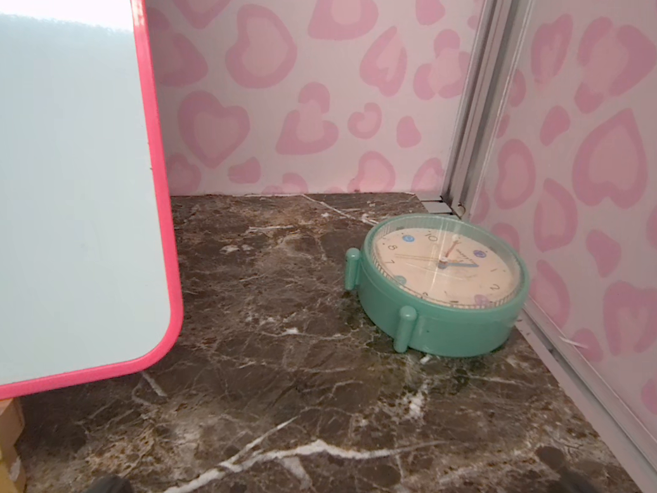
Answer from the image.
distance from camera to the surface at (526,334) in inches? Tell me briefly. Depth: 12.6 inches.
Work out whether the surface at (475,447) or the green clock at (444,281) is the more distant one. Answer in a sentence. That would be the green clock at (444,281).
Give me the depth of the surface at (138,456). (Unit: inches) Answer in a sentence. Its depth is about 8.5 inches.
For my depth test, please say which of the surface at (282,123) and the surface at (178,278) is the farther object. Answer in a sentence. That's the surface at (282,123).
Judging from the image, how far is the surface at (282,123) from the green clock at (444,281) in inches? Tell me briefly. Roughly 10.5 inches in a straight line.
Estimate the camera's range to the surface at (13,131). (Unit: inches) Answer in a sentence. The camera is 6.8 inches from the surface at (13,131).
